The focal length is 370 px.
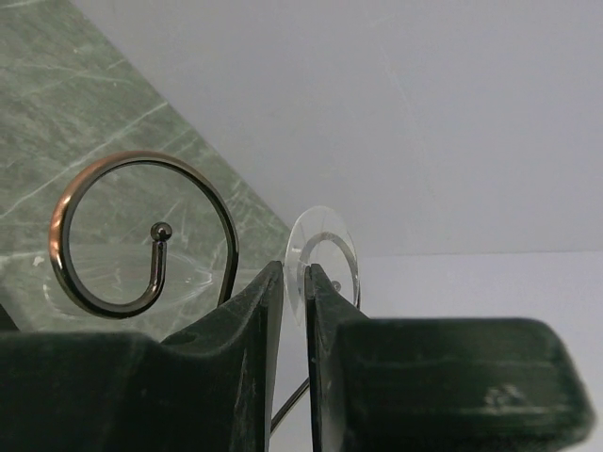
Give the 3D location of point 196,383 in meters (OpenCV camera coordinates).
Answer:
(-0.012, 0.017, 0.038)

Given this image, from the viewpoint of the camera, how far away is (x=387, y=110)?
1.349ft

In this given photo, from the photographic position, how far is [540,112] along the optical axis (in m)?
0.36

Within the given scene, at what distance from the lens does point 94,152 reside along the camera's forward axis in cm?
41.2

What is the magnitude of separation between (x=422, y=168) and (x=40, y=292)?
441 millimetres

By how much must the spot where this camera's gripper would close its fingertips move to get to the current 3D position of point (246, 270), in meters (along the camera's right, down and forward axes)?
(-0.097, 0.060, 0.448)

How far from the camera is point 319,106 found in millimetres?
436

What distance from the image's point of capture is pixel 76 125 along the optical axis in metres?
0.40

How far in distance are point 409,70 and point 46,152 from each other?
374mm

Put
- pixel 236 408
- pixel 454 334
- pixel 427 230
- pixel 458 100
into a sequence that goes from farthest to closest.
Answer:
pixel 427 230 → pixel 458 100 → pixel 236 408 → pixel 454 334

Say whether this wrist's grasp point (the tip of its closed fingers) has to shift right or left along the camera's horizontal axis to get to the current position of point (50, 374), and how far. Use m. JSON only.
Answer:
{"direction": "left", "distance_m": 0.019}

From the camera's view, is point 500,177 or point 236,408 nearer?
point 236,408

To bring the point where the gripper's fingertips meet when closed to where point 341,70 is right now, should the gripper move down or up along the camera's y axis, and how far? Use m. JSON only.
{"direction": "up", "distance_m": 0.177}

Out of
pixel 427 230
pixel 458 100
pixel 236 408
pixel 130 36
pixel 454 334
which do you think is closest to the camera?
pixel 454 334

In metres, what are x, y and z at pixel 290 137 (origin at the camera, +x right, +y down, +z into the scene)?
(-0.024, -0.114, 0.494)

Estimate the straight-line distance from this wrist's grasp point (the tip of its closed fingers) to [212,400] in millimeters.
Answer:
105

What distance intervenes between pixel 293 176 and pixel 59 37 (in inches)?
12.72

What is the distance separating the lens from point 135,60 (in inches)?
17.75

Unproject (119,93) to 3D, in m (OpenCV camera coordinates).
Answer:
(-0.227, -0.155, 0.440)

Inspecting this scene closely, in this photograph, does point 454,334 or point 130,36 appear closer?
point 454,334

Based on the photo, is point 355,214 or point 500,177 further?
point 355,214

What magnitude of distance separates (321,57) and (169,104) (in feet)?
0.77

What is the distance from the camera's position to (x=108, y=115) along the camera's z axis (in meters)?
0.43

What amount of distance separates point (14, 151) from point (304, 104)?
0.981 ft

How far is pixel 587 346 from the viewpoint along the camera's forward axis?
0.42m

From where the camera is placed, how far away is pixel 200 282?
519mm

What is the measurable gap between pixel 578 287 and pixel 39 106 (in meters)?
0.65
